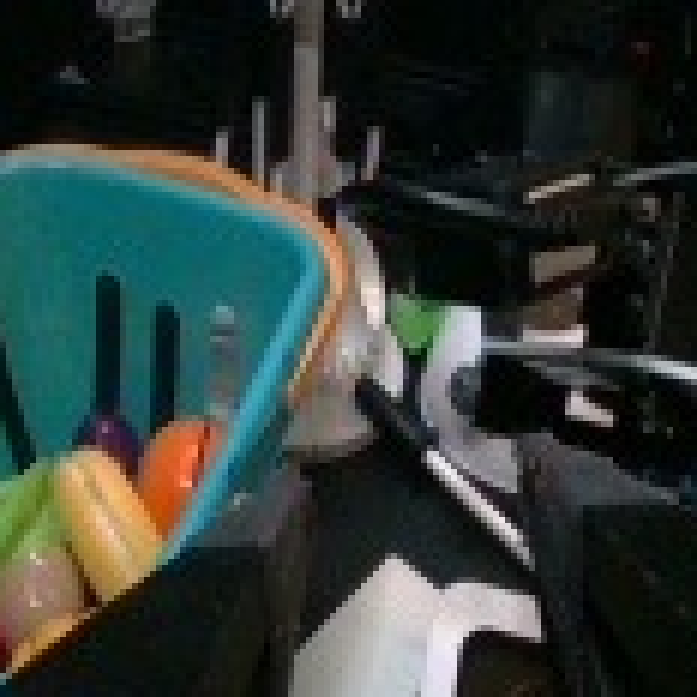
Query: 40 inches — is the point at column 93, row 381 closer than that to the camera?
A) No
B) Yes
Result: B
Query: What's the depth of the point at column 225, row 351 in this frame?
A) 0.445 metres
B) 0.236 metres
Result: A
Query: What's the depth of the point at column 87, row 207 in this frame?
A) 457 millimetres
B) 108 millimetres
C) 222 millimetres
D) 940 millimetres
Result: A
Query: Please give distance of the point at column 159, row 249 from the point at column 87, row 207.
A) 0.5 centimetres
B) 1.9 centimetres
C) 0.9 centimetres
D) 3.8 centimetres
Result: D
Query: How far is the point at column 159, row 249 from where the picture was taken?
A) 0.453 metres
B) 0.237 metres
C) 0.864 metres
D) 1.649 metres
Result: A
